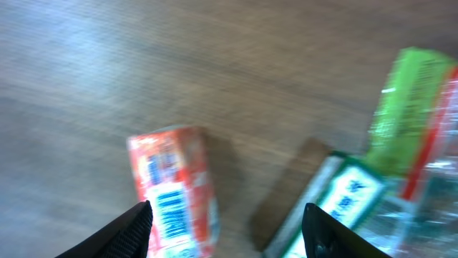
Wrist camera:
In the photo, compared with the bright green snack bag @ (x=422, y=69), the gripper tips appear lower.
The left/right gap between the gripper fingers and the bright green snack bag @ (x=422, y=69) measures 0.13 meters right.
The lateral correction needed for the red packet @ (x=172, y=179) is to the left.
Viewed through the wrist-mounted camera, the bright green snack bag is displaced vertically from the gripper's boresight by 0.04 meters up.
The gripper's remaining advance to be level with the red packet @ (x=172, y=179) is 0.02 meters.
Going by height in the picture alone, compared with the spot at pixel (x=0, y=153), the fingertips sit lower.
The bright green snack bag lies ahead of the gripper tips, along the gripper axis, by 0.09 meters.
